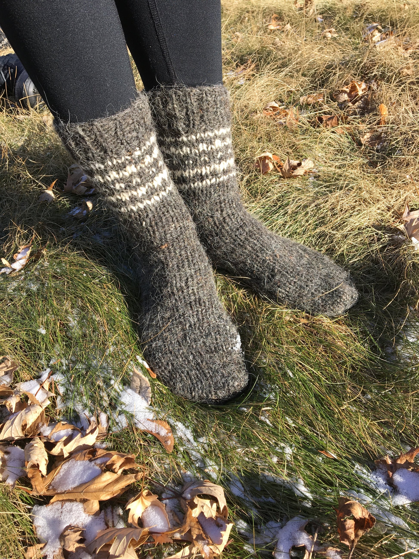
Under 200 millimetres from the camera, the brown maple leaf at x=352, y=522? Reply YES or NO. NO
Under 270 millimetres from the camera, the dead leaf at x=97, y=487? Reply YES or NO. NO
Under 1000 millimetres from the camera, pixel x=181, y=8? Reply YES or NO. YES
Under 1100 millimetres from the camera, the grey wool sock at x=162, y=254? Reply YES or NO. YES
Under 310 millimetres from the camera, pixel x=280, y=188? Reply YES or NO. NO
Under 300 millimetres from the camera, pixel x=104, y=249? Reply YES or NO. NO
